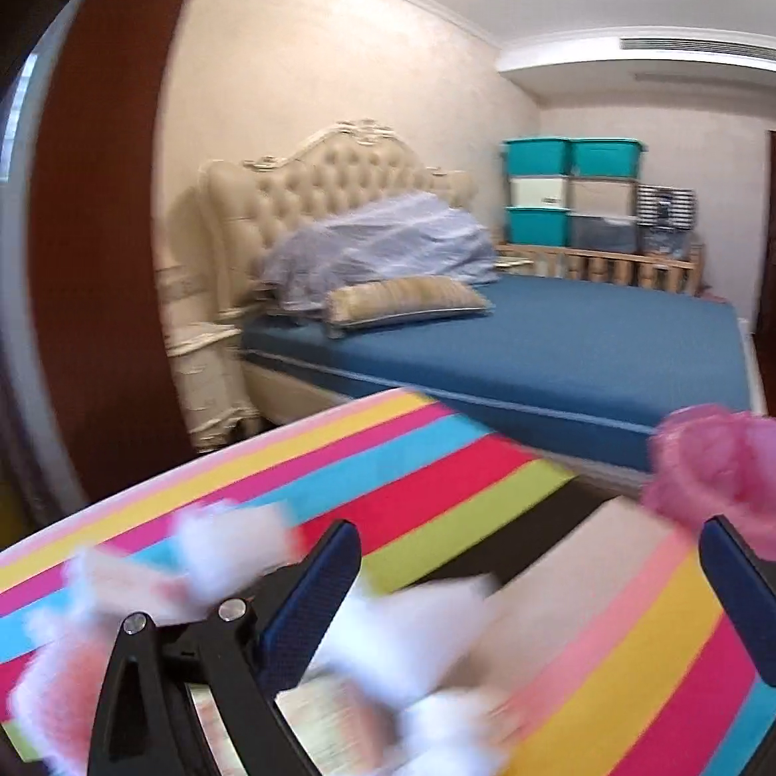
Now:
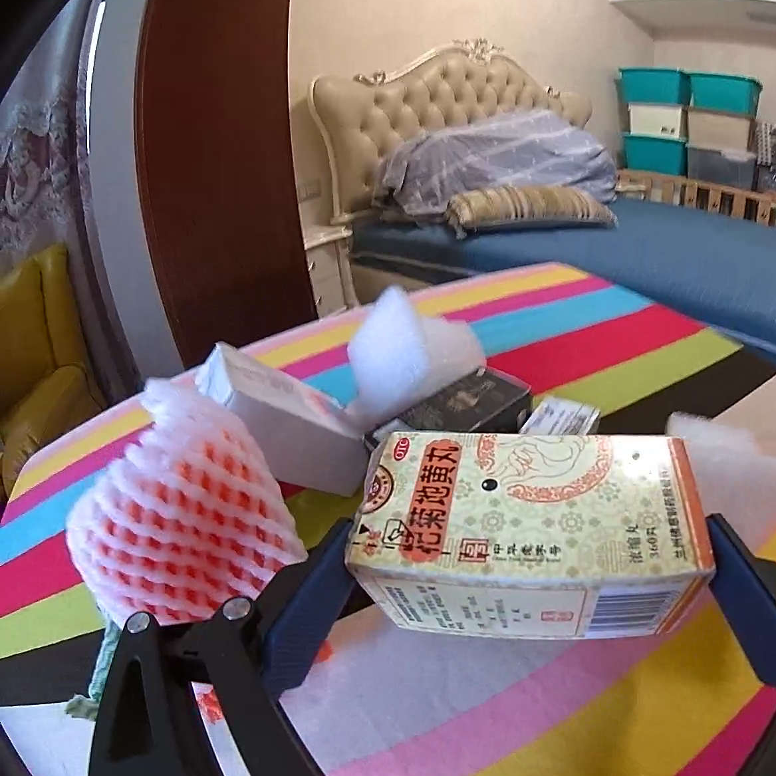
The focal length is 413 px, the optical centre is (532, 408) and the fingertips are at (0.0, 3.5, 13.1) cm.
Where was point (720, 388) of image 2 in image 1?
[538, 532]
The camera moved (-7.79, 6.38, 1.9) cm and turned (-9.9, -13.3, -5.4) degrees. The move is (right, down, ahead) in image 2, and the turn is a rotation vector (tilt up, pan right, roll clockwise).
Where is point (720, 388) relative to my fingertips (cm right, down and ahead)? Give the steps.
Match in image 1: (538, 532)
Lens distortion: too large to triangulate
Depth by eye ~ 29.0 cm
Right of the camera ~ 14.3 cm
Down from the camera ~ -1.6 cm
From the fingertips = (right, down, depth) - fingertips = (14.3, -1.6, 29.0) - (0.0, 3.5, 13.1) = (14.3, -5.1, 15.9) cm
Between the fingers? no
